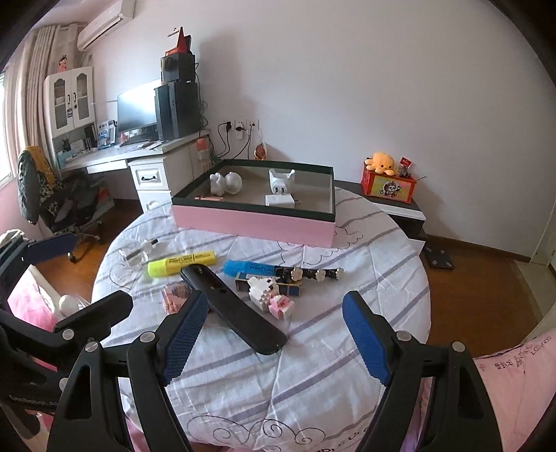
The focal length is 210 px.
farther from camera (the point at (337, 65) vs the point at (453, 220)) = The point at (453, 220)
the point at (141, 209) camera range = 186.2 centimeters
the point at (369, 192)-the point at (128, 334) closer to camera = The point at (128, 334)
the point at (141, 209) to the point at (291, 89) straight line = 175.5 centimeters
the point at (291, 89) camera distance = 110.9 centimeters
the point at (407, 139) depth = 110.9 centimeters
